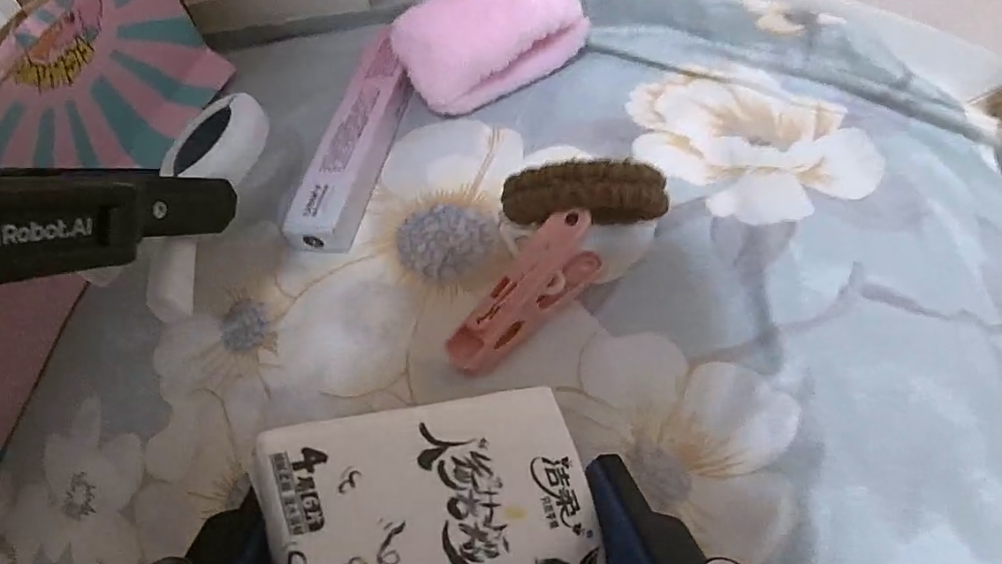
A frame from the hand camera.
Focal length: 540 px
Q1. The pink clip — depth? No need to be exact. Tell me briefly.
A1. Approximately 14 cm.

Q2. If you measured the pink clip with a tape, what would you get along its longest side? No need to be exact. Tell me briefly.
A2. That's around 5 cm.

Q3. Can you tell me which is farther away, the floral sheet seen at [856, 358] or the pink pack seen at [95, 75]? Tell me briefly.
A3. The pink pack, by depth.

